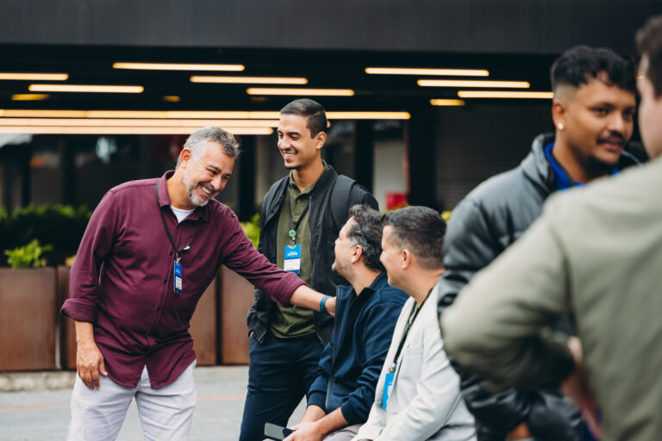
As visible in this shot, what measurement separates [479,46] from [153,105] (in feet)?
22.1

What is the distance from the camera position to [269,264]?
163 inches

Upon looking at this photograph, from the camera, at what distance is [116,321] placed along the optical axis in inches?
143

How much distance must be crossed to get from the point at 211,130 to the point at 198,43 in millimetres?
5737

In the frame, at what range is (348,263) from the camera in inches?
156

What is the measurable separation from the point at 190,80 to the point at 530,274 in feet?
36.3

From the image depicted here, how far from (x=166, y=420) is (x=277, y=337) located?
2.67 ft

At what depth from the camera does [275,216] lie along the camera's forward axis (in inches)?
178

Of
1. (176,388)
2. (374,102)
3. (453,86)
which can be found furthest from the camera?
(374,102)

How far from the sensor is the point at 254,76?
37.0 ft

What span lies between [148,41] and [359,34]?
243 centimetres

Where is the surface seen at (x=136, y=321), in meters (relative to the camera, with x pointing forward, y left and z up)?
(3.64, 0.87, -0.46)

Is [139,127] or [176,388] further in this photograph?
[139,127]

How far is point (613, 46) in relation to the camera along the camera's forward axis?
33.1ft

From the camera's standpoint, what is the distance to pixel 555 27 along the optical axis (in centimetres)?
997

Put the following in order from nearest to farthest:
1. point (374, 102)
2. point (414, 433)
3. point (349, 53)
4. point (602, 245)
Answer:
1. point (602, 245)
2. point (414, 433)
3. point (349, 53)
4. point (374, 102)

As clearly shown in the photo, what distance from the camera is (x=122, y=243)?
11.9ft

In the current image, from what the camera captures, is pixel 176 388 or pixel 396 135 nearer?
pixel 176 388

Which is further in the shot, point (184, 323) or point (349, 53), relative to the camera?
point (349, 53)

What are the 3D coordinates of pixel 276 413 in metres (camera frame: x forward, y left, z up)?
(4.36, 0.29, -1.04)

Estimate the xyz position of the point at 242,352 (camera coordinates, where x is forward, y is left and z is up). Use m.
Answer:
(8.27, 0.90, -1.35)

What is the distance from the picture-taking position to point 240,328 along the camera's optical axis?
27.0ft

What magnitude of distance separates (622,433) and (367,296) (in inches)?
102
